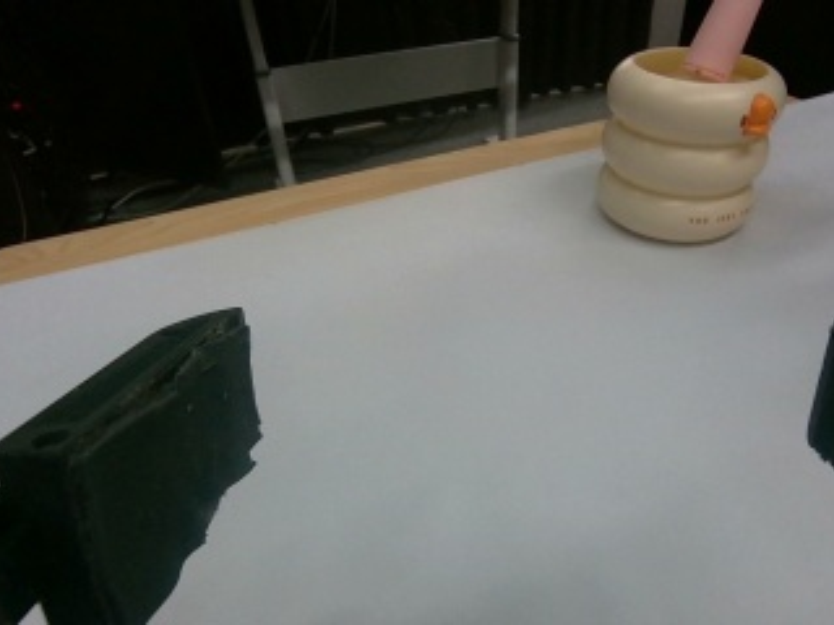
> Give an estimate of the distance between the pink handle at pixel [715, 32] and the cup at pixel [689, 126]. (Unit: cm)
5.2 cm.
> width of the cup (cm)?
9.8 cm.
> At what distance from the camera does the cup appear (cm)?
31.3 cm.
